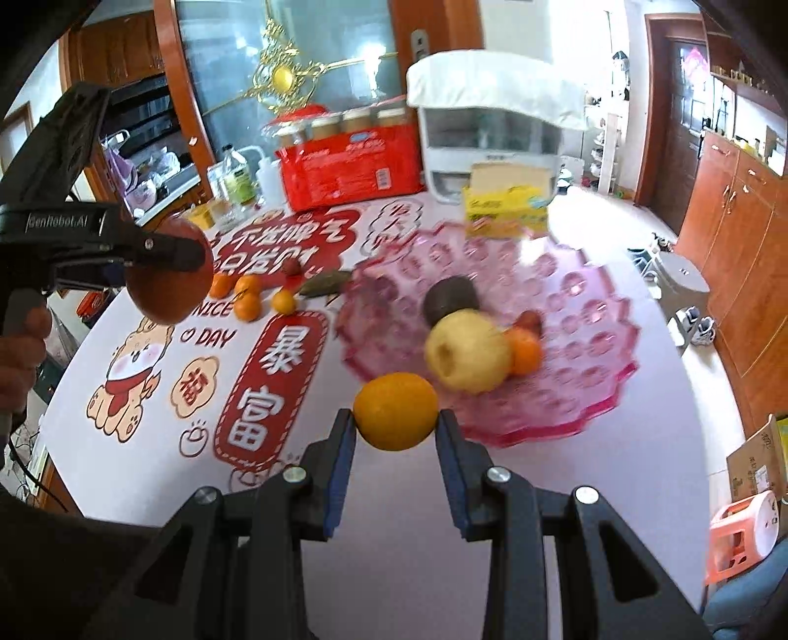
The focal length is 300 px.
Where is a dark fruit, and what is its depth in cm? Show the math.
Position in the image: (452, 294)
Opposite edges: (422, 309), (475, 289)
Span in the image = √((475 - 422)² + (309 - 289)²) = 57 px
Real span ≈ 5.6 cm
Distance = focal length × real span / span in the image = 300 × 5.6 / 57 = 29.5 cm
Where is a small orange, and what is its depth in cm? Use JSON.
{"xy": [526, 347], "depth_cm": 24.2}
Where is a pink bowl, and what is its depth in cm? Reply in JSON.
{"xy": [589, 340], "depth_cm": 24.0}
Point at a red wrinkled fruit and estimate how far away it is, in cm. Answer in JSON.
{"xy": [165, 294], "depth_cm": 13.5}
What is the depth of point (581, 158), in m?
2.234
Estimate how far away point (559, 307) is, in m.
0.289
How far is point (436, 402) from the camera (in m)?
0.117
